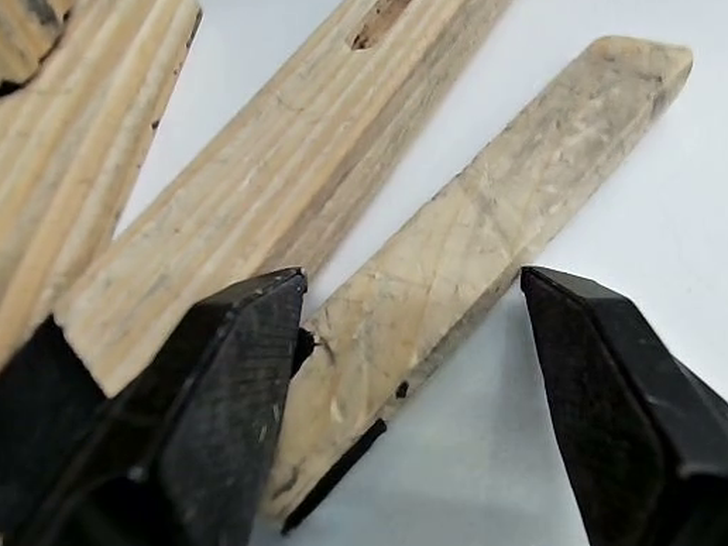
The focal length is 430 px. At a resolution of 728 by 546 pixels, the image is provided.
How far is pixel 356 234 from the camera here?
0.126m

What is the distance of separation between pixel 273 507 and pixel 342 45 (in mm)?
129

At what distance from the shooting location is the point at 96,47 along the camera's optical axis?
169mm

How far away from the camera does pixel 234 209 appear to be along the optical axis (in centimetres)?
11.8

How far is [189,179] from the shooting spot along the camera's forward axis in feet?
0.421

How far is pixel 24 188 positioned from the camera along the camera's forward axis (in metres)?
0.142

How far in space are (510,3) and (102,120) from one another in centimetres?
14.9

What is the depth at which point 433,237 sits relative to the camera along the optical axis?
4.06 inches

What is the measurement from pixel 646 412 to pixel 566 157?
71 mm

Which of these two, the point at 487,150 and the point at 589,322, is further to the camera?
the point at 487,150

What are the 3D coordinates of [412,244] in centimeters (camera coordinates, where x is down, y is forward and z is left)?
(-0.7, 10.3, -1.2)

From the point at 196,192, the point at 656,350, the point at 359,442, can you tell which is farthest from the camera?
the point at 196,192

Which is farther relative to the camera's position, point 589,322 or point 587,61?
point 587,61

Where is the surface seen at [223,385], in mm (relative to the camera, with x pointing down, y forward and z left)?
(17, 65, 20)

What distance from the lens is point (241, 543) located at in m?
0.070

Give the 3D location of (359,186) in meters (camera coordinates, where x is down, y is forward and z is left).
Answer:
(-0.025, 0.123, 0.001)

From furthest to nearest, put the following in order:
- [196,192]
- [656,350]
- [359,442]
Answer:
1. [196,192]
2. [359,442]
3. [656,350]

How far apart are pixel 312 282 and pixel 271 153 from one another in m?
0.039

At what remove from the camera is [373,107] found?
12.1 centimetres

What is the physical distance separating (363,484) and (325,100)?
0.103m

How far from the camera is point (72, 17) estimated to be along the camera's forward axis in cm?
18.3

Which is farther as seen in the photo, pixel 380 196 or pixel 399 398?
pixel 380 196

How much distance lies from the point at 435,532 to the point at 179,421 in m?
0.058
